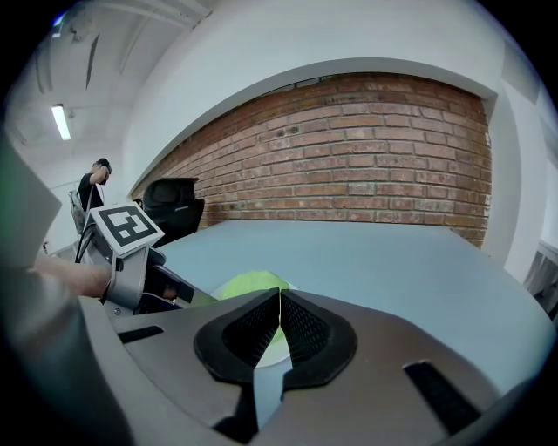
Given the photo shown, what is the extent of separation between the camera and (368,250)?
314 mm

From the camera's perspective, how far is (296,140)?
1.772 ft

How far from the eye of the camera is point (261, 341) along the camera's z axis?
78 mm

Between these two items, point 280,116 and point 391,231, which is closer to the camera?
point 391,231

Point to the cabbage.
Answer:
(246, 285)

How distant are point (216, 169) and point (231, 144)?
0.198 meters

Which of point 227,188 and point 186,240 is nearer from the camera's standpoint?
point 186,240

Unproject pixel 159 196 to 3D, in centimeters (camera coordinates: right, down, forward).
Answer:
(-58.2, -13.2, 49.6)

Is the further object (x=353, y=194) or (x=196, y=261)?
(x=353, y=194)

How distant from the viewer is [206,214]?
3.105 ft

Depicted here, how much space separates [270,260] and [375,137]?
1.984 ft

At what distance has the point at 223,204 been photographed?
32.77 inches

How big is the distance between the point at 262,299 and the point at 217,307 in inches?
1.27

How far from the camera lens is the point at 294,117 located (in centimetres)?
50.7

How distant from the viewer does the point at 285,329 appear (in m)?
0.094

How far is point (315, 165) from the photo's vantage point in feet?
1.773

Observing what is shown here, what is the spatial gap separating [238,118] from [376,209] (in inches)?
33.45

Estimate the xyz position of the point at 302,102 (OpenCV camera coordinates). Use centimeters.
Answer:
(9.8, -55.5, 46.9)
